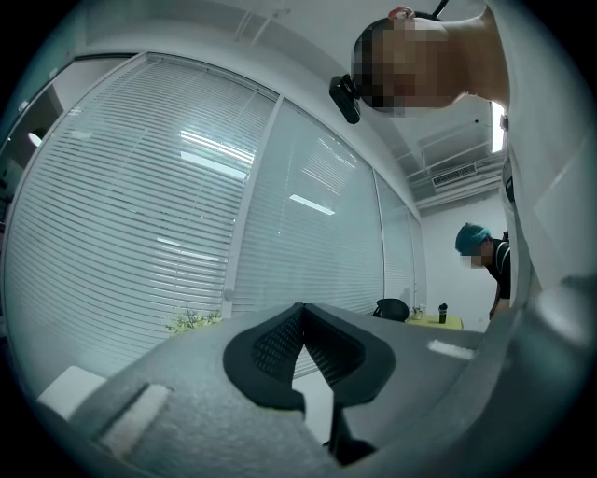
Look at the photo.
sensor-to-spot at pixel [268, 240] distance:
53.3 cm.
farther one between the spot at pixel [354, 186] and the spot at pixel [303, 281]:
The spot at pixel [354, 186].
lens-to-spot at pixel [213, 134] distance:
47.1 cm.
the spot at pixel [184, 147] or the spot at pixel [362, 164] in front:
The spot at pixel [184, 147].
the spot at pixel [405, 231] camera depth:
161.0 cm.
